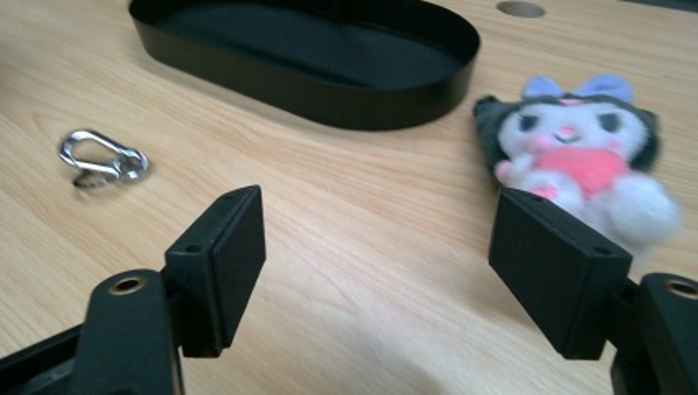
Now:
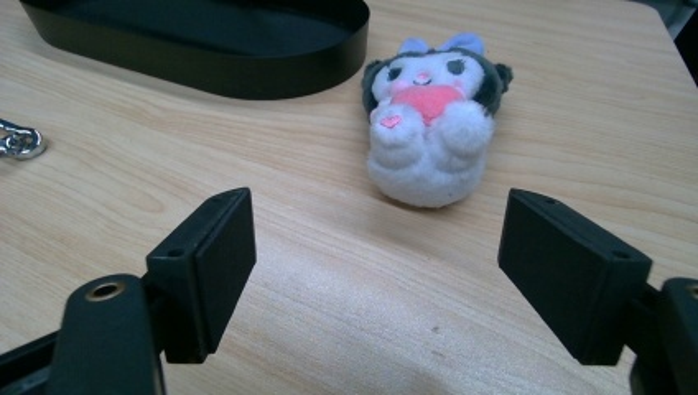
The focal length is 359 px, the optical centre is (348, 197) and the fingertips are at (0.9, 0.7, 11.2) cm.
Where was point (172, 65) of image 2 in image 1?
[270, 87]
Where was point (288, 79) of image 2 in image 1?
[392, 112]
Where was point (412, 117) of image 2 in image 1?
[571, 190]
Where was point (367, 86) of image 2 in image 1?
[491, 132]
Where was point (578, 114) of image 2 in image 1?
out of view
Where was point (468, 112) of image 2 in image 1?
[647, 193]
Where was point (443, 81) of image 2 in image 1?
[596, 140]
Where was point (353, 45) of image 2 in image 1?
[462, 77]
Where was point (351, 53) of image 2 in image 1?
[459, 85]
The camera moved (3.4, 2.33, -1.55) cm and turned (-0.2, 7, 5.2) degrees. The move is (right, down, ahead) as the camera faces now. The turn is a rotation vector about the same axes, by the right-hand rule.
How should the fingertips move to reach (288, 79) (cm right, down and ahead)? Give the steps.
Same point in image 1: (392, 112)
Lens distortion: small
Corrected for the turn = (392, 112) rotated by (0.2, -7, -5.2) degrees = (340, 110)
Shift in x = 340 − 288 = 52 px
Pixels from centre = 340 − 348 = -8 px
Depth = (focal length × move right − pixels from centre × move ahead) / shift = (359 × 3.4 − (-8) × (-1.55)) / 52 = (1220.6 − 12.4) / 52 = 1208.2 / 52 = 23.2 cm
Right of the camera = (x − centre x) × depth / focal length = (288 − 348) × 23.2 / 359 = -3.9 cm
Down from the camera = (y − centre y) × depth / focal length = (79 − 197) × 23.2 / 359 = -7.6 cm
Offset = (right, down, depth) − fingertips = (-3.9, -7.6, 23.2) − (0.9, 0.7, 11.2) = (-4.8, -8.3, 12.0) cm
Would the fingertips close on that exact spot? no
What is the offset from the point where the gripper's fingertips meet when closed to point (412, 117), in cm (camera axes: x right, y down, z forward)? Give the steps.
Same point in image 1: (571, 190)
Lens distortion: small
Corrected for the turn = (571, 190) rotated by (0.2, -7, -5.2) degrees = (513, 172)
Shift in x = 513 − 412 = 101 px
Pixels from centre = 513 − 348 = 165 px
Depth = (focal length × move right − pixels from centre × move ahead) / shift = (359 × 3.4 − 165 × (-1.55)) / 101 = (1220.6 − (-255.75)) / 101 = 1476.35 / 101 = 14.6 cm
Right of the camera = (x − centre x) × depth / focal length = (412 − 348) × 14.6 / 359 = 2.6 cm
Down from the camera = (y − centre y) × depth / focal length = (117 − 197) × 14.6 / 359 = -3.3 cm
Offset = (right, down, depth) − fingertips = (2.6, -3.3, 14.6) − (0.9, 0.7, 11.2) = (1.7, -4.0, 3.4) cm
Would the fingertips close on that exact spot? no
